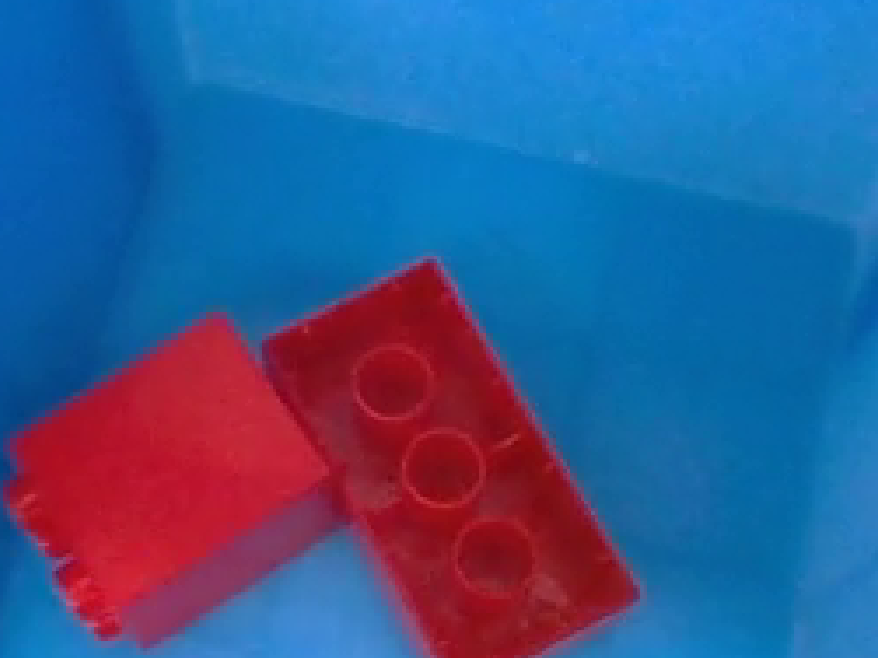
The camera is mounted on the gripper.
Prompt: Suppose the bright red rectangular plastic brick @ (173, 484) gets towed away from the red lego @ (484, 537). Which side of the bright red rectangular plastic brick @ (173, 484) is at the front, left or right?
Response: left

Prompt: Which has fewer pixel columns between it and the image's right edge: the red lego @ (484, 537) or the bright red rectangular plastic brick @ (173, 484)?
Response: the red lego

